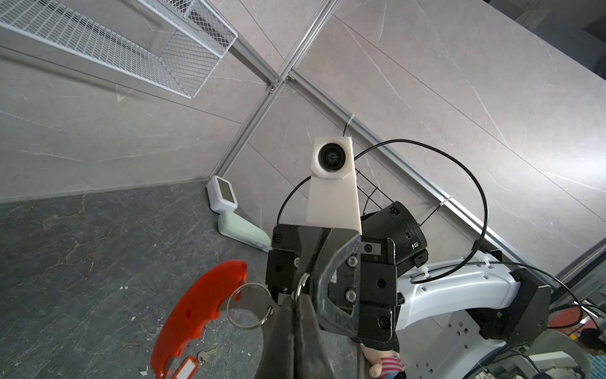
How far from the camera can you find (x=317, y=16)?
0.727 meters

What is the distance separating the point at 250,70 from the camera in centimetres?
65.3

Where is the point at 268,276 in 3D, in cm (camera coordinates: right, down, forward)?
(-2.9, 6.8, 19.2)

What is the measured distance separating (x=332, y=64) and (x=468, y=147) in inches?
19.15

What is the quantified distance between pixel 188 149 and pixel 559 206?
1062 mm

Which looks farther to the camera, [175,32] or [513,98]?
[513,98]

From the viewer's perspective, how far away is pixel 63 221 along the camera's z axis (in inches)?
15.00

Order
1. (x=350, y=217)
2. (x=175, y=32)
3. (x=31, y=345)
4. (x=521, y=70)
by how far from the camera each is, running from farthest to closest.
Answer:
(x=521, y=70)
(x=175, y=32)
(x=31, y=345)
(x=350, y=217)

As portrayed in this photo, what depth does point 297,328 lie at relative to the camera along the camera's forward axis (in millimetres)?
75

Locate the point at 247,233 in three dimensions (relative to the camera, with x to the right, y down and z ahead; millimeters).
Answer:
(-166, 121, 668)

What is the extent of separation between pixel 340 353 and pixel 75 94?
0.761 m

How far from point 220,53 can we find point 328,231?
0.342 meters

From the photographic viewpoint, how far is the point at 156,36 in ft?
1.264

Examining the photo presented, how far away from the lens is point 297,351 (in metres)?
0.069

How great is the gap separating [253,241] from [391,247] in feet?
1.817

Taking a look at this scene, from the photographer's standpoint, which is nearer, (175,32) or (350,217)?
(350,217)

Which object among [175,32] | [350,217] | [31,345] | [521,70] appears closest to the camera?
[350,217]

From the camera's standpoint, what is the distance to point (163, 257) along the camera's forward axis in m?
0.463

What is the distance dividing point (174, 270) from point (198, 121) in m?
0.366

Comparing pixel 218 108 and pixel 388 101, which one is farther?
pixel 388 101

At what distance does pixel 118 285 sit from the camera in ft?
1.208

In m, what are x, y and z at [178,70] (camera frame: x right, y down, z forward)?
(-0.221, -0.196, 0.387)

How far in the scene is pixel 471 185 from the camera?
69.7 cm
